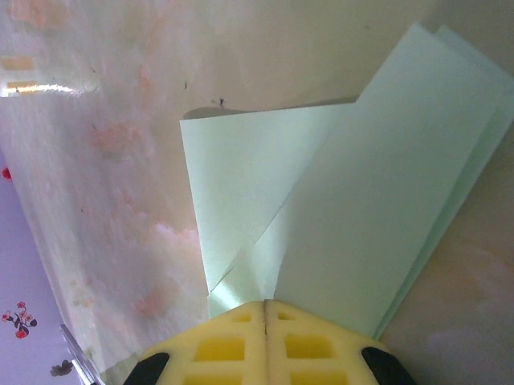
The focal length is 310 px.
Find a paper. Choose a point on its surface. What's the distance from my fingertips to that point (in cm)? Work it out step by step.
Where the fingertips would meet: pixel (265, 315), depth ~ 9.3 cm
Paper: pixel (341, 253), depth ~ 6.9 cm
Forward = object depth - fingertip depth = 6.9 - 9.3 = -2.4 cm
Right of the fingertips ~ 1.7 cm
Down from the fingertips ~ -2.3 cm
Straight-line distance = sqrt(forward**2 + right**2 + down**2) = sqrt((-2.4)**2 + 1.7**2 + (-2.3)**2) = 3.7 cm
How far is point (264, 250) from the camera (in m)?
0.088
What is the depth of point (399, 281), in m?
0.061
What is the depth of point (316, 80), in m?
0.062
